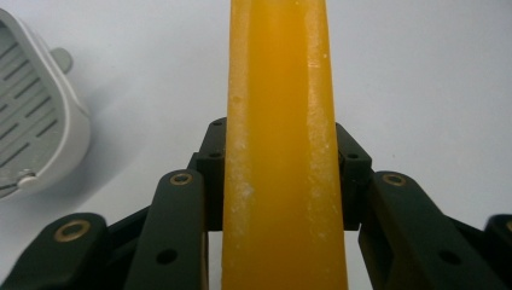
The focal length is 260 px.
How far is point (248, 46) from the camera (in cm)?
8.2
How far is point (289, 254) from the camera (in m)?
0.068
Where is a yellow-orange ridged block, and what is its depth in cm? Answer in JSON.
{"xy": [283, 248], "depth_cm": 6.8}
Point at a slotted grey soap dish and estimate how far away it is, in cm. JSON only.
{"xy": [45, 129], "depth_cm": 16.7}
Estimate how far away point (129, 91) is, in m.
0.215
